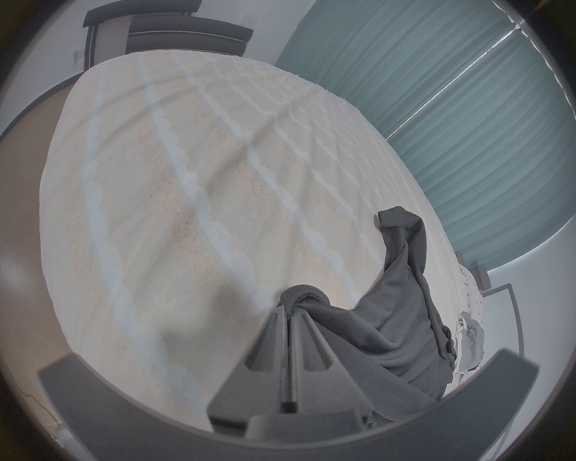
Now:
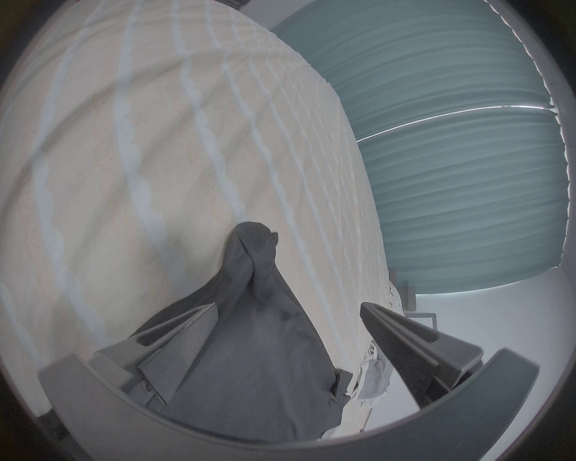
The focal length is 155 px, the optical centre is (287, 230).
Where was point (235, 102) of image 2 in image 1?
[324, 128]
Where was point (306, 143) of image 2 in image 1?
[363, 148]
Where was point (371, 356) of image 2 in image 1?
[461, 327]
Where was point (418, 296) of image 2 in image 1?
[489, 273]
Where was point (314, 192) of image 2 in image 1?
[382, 178]
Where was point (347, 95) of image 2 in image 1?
[361, 103]
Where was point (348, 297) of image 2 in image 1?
[429, 259]
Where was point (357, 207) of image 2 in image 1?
[410, 191]
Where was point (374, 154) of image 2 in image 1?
[405, 145]
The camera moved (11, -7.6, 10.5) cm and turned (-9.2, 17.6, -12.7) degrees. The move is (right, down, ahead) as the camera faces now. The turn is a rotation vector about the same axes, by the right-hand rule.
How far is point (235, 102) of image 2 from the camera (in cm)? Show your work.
In image 1: (324, 128)
Lens distortion: too large to triangulate
Depth ≈ 16.0 cm
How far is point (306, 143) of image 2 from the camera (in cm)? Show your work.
In image 1: (363, 148)
Lens distortion: too large to triangulate
Depth ≈ 29.4 cm
